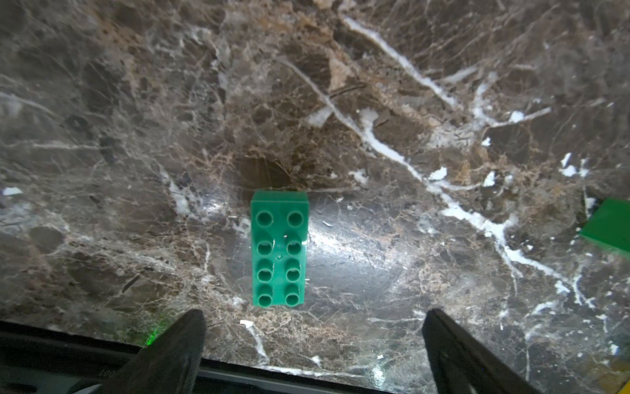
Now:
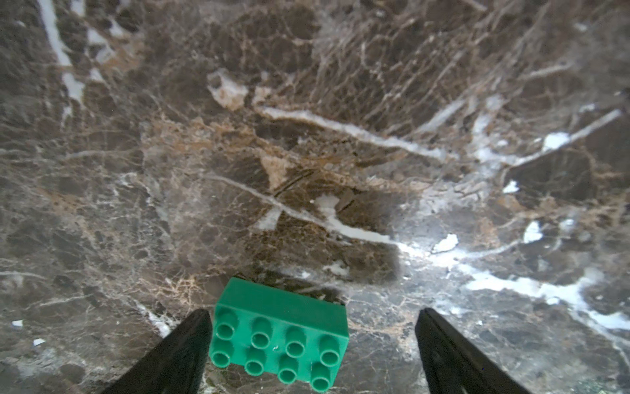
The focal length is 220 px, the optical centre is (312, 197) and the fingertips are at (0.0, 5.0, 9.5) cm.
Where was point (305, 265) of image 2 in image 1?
[335, 167]
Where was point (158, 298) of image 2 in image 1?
[187, 169]
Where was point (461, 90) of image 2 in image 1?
[477, 59]
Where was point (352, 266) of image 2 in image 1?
[371, 176]
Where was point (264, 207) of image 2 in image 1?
[318, 104]
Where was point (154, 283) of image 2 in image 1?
[188, 151]
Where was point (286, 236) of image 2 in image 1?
[328, 136]
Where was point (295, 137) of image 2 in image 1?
[361, 51]
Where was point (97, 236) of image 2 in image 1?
[142, 84]
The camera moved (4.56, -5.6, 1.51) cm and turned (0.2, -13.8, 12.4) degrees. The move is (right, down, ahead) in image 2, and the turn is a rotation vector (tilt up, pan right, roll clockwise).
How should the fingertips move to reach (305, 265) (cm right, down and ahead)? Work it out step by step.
Match in image 1: (335, 167)
Lens distortion: small
With the camera's turn undone = (335, 167) rotated by (-0.2, 13.8, -12.4) degrees = (383, 156)
Shift in y = 156 - 265 = -109 px
Pixels from centre = 156 - 197 = -41 px
Depth = (focal length × move down - pixels from centre × move ahead) / shift = (220 × (-5.6) - (-41) × 1.51) / (-109) = (-1232 - (-61.91)) / (-109) = -1170.09 / (-109) = 10.7 cm
Right of the camera ≈ -0.3 cm
Down from the camera ≈ 3.1 cm
From the fingertips = (right, down, depth) - fingertips = (-0.3, 3.1, 10.7) - (0.0, 5.0, 9.5) = (-0.3, -1.9, 1.2) cm
Between the fingers? no
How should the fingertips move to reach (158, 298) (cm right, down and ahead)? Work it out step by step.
Match in image 1: (187, 169)
Lens distortion: small
With the camera's turn undone = (187, 169) rotated by (-0.2, 13.8, -12.4) degrees = (247, 192)
Shift in y = 192 - 298 = -106 px
Pixels from centre = 192 - 197 = -5 px
Depth = (focal length × move down - pixels from centre × move ahead) / shift = (220 × (-5.6) - (-5) × 1.51) / (-106) = (-1232 - (-7.55)) / (-106) = -1224.45 / (-106) = 11.6 cm
Right of the camera ≈ -8.1 cm
Down from the camera ≈ 5.0 cm
From the fingertips = (right, down, depth) - fingertips = (-8.1, 5.0, 11.6) - (0.0, 5.0, 9.5) = (-8.1, 0.0, 2.1) cm
Between the fingers? no
